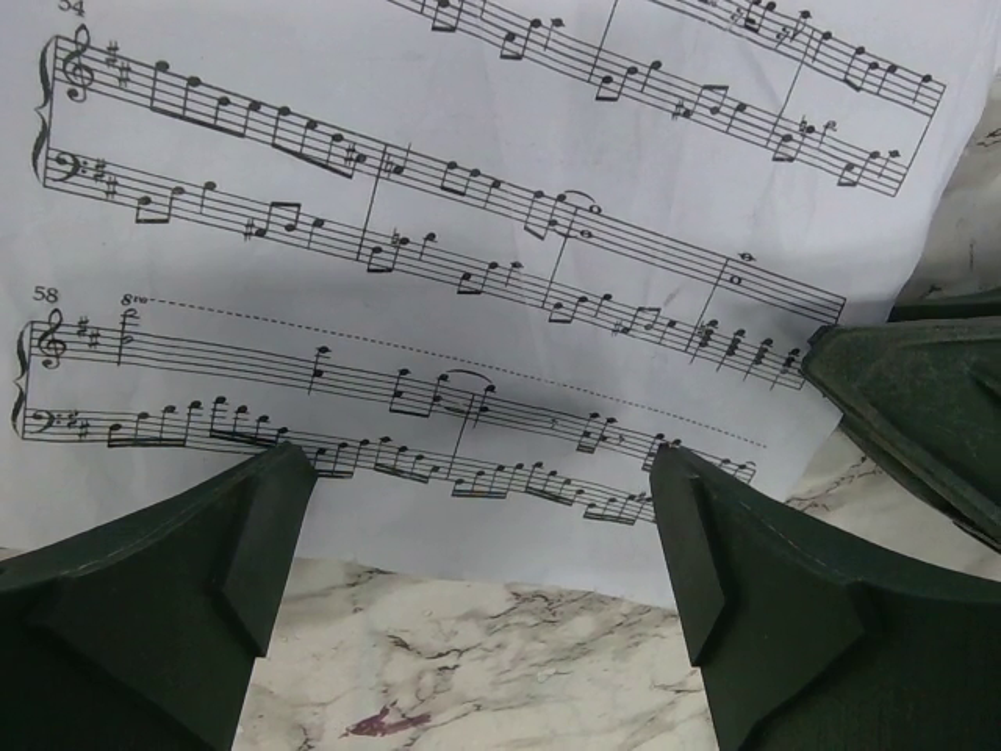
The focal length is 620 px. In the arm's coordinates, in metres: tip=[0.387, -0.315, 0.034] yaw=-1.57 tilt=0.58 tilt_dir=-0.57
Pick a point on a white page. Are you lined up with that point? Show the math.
White page: at (477, 251)
Going straight down, the gripper lands at: (459, 431)
Gap right in the picture ≈ 0.005 m
Gap up in the picture ≈ 0.048 m
Picture right, in the arm's axes = (cos(yaw), sin(yaw)) = (cos(-1.57), sin(-1.57)) = (0.001, -1.000)
Picture up, in the arm's axes = (-sin(yaw), cos(yaw)) = (1.000, 0.001)
Move = gap right * picture right + gap up * picture up = 0.005 * (0.001, -1.000) + 0.048 * (1.000, 0.001) = (0.048, -0.005) m
Target = tip + move = (0.387, -0.315) + (0.048, -0.005) = (0.435, -0.320) m
Length of the move = sqrt(0.048^2 + (-0.005)^2) = 0.048 m
Lined up (within 0.02 m)? 0.048 >= 0.02, so no
